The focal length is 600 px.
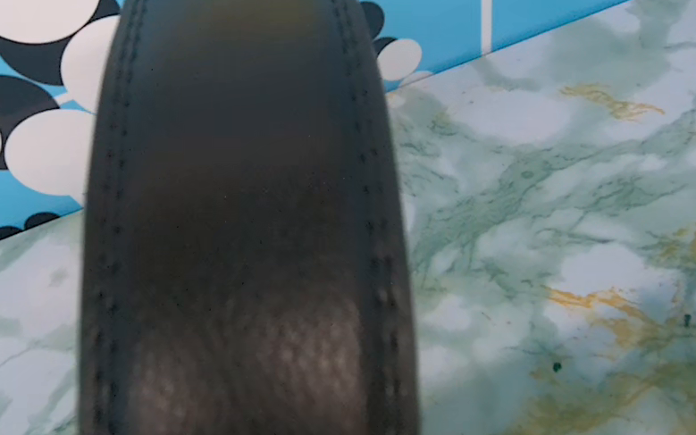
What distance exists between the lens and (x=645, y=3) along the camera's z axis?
0.332m

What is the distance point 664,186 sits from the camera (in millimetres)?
276

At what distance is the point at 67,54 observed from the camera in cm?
23.7

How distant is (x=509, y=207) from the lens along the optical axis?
27.8 cm

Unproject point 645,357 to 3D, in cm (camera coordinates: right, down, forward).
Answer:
(9.9, 4.2, 24.3)

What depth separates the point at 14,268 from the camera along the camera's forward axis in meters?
0.287

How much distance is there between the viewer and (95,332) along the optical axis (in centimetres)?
6.0

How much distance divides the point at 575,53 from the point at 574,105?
0.115 ft

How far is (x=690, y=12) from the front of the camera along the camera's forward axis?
324 millimetres

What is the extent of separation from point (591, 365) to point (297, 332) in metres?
0.205

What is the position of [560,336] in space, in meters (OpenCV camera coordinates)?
(0.074, 0.037, 0.249)

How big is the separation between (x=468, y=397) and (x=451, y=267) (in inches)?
1.91

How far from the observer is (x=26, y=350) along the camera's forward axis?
0.264 meters

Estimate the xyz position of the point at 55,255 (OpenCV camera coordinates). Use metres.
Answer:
(-0.147, 0.018, 0.289)

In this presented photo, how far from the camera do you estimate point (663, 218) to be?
26.8cm
